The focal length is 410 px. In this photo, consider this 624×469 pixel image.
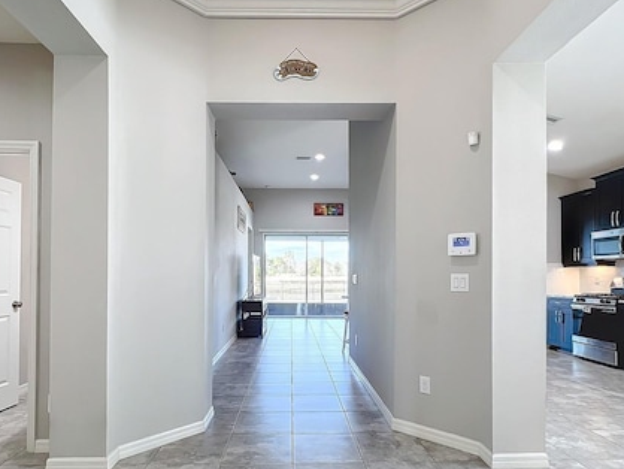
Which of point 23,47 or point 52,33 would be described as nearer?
point 52,33

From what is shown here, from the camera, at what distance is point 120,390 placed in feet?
8.30

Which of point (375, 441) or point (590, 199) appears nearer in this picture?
point (375, 441)

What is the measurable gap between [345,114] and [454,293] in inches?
64.6

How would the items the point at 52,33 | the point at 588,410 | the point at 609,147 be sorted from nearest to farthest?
1. the point at 52,33
2. the point at 588,410
3. the point at 609,147

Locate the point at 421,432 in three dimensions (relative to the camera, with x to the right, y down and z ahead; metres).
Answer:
(0.79, 1.44, 2.87)

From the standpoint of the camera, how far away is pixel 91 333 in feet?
7.92

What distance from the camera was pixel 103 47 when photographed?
101 inches

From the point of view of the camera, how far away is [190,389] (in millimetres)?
2918

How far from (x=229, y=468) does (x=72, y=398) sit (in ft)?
3.41

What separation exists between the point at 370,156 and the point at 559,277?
4862 mm

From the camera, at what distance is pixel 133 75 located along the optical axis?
2846 mm

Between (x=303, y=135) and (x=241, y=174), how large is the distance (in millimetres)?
2714

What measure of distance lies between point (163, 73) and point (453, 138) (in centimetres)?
204

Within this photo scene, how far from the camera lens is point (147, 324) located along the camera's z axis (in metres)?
2.73

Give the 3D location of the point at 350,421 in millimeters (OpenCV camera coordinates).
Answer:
(308, 1523, 3207)

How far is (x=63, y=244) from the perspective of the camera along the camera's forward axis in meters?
2.46

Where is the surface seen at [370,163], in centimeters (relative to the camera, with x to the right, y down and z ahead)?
(55, -65, 401)

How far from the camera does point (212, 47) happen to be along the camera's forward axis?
128 inches

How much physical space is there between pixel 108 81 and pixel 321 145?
4.59 m

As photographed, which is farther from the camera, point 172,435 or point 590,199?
point 590,199

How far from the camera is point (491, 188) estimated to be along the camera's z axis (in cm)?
261

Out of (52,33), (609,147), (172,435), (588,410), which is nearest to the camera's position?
(52,33)
